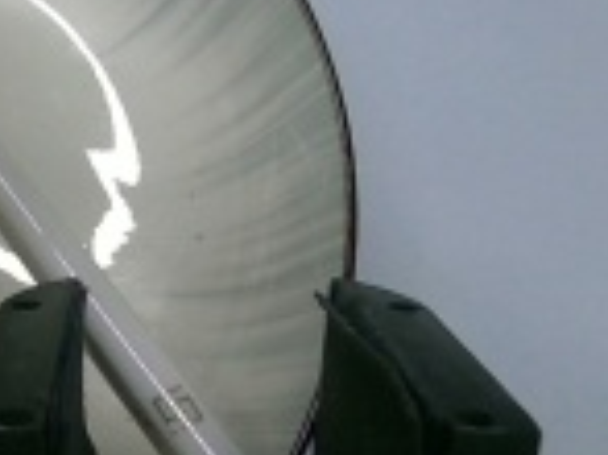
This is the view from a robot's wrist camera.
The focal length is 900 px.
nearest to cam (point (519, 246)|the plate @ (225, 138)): the plate @ (225, 138)
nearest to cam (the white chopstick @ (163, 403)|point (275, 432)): the white chopstick @ (163, 403)
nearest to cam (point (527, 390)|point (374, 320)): point (374, 320)
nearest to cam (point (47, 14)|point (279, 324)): point (279, 324)
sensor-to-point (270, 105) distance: 14.2cm
